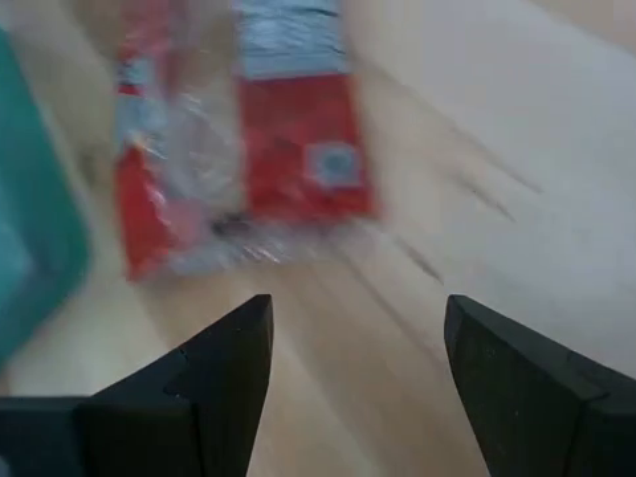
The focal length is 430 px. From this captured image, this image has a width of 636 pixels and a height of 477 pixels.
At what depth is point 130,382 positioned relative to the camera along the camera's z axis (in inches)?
2.53

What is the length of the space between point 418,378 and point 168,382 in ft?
0.281

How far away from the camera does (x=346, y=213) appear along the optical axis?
0.151m

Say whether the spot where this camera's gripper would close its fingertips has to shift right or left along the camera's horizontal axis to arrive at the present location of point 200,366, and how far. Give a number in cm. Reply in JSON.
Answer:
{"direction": "left", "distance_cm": 3.1}

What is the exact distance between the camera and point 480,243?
0.428 ft

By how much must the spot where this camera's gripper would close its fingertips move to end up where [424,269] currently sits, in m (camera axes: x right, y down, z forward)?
(0.022, -0.010, 0.028)

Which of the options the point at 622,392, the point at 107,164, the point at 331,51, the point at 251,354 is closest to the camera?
the point at 622,392

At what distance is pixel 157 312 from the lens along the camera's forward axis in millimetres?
188

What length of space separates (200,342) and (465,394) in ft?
0.188

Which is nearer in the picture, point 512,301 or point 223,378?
point 223,378

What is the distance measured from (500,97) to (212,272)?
0.125m

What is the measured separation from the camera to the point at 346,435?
133 mm

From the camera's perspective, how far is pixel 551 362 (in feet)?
0.227

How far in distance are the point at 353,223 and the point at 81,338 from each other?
0.480 feet

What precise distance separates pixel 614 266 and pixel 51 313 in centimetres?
23.3

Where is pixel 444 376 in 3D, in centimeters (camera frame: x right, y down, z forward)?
(3.7, 4.0, 12.5)

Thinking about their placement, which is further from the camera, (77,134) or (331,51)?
(77,134)

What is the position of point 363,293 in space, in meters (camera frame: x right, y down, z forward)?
(0.015, 0.018, 0.144)

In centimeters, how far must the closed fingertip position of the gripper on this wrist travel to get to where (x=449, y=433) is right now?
4.5

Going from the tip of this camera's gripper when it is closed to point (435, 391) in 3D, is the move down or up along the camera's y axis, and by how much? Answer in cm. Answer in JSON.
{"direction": "down", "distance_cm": 2.5}

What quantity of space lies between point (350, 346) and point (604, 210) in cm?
8.4

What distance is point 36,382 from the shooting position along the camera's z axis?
0.211 m

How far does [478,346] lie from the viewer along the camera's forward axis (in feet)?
0.282

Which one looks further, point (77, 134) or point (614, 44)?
point (77, 134)

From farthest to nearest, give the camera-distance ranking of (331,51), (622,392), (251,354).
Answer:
(331,51) → (251,354) → (622,392)

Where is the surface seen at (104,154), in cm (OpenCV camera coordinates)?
(-11.7, -4.6, 23.7)

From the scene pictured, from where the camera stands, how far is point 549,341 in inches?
3.07
